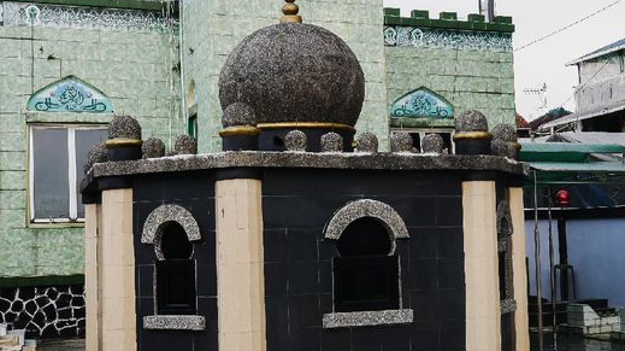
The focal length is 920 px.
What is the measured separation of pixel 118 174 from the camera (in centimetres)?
1267

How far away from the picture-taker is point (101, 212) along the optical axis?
14.1 m

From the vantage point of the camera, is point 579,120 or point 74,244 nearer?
point 74,244

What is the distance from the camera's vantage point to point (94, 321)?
14986 mm

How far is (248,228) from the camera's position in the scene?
38.2ft

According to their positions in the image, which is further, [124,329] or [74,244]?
[74,244]

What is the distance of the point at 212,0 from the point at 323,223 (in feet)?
24.3

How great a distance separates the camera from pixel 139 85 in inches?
766

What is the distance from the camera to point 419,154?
12616 millimetres

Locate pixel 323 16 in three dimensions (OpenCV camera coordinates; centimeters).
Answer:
(23, -331, 1903)

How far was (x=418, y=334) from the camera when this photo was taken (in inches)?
495

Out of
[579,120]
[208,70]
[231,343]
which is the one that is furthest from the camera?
[579,120]

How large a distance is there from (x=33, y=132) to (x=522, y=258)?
10208mm

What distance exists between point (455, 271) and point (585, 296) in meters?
10.6

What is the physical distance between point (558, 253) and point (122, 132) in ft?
46.4

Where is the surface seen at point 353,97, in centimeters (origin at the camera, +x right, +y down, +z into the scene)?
(62, -118, 1382)

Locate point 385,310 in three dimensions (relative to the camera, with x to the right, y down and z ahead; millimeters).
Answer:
(999, 1834, 12428)

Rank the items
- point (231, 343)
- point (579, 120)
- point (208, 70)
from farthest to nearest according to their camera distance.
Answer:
point (579, 120) > point (208, 70) > point (231, 343)

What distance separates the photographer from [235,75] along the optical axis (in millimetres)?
13562

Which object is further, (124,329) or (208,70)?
(208,70)

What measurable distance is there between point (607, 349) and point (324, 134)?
7.10m

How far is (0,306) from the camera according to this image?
1806 cm

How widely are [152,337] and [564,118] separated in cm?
2793
